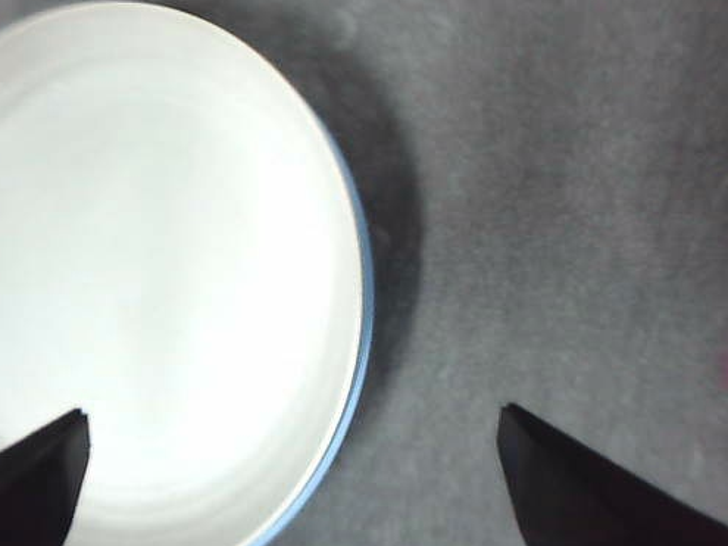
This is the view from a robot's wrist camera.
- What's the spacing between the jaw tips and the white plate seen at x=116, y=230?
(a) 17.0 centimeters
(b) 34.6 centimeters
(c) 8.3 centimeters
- (a)
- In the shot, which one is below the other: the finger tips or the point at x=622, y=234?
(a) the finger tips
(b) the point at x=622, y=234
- (a)
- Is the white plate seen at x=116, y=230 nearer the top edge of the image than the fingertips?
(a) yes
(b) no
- (a)
